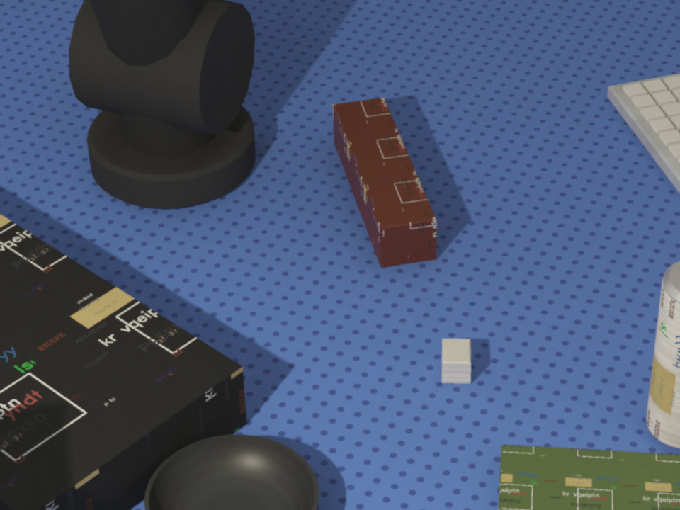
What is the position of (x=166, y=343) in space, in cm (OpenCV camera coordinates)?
(-12.1, 6.2, 124.8)

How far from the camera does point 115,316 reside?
4.171 feet

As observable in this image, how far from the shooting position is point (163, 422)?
1.187m

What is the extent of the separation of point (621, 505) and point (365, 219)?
14.18 inches

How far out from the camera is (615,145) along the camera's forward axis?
1.521 metres

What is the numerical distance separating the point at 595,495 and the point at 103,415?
331 millimetres

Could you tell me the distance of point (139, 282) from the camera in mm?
1390

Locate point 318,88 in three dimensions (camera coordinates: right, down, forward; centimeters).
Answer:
(-1.9, -14.9, 160.0)

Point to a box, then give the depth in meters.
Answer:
(384, 183), 1.418 meters

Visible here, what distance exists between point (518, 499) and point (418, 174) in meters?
0.388

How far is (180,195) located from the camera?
4.760 feet

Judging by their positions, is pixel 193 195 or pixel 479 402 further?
pixel 193 195

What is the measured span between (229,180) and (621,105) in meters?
0.349

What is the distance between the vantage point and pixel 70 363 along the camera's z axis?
1.233 m

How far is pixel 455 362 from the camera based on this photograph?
50.35 inches

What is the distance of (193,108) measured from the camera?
1.400 meters

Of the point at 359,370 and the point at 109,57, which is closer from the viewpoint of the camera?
the point at 359,370

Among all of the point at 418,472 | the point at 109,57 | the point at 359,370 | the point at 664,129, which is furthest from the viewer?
the point at 664,129
